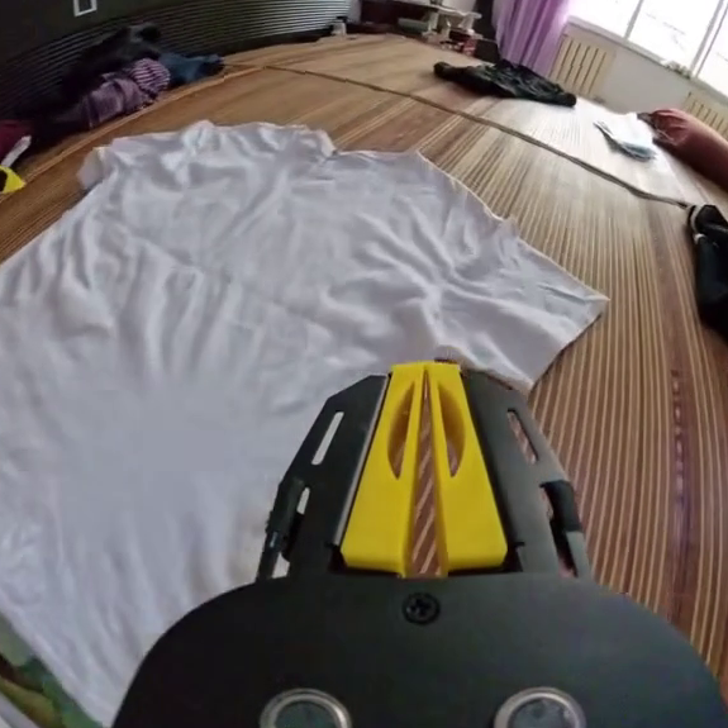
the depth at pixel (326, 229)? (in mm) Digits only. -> 486
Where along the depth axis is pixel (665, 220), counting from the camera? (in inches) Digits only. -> 24.5
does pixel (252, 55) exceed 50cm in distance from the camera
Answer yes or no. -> Yes
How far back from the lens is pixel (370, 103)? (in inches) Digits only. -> 31.1
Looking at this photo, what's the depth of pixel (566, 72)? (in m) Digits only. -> 2.742
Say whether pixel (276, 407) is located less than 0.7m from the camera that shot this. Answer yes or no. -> Yes
